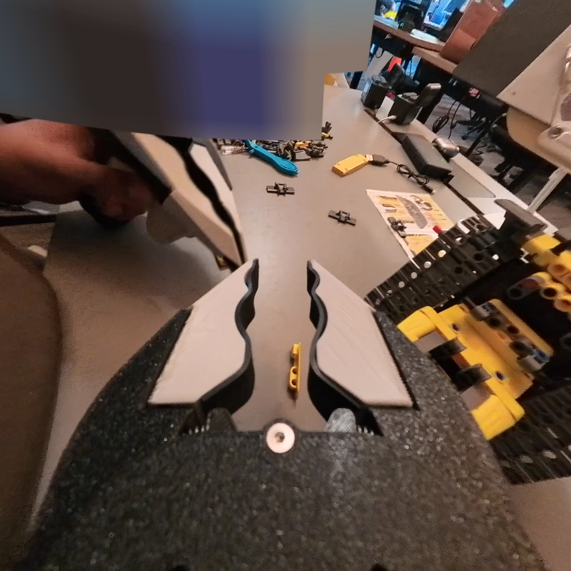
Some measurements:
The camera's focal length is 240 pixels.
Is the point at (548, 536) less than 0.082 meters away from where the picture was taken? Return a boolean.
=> False
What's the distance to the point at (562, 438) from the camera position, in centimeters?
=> Roughly 13.0 centimeters from the viewpoint.
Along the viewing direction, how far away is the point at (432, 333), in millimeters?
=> Estimated at 145 millimeters.
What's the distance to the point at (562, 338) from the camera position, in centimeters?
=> Roughly 12.4 centimeters.
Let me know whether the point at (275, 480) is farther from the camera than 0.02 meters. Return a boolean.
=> True
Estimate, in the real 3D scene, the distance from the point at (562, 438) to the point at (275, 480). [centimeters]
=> Straight line: 18.0 centimeters.
